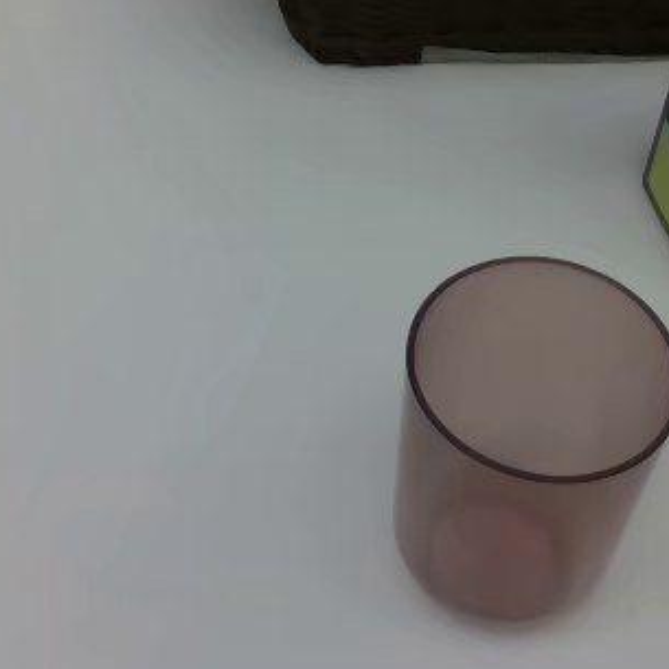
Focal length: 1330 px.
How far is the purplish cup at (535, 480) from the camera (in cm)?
37.3
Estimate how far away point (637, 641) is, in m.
0.379
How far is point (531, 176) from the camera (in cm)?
50.0
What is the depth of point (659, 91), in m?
0.532
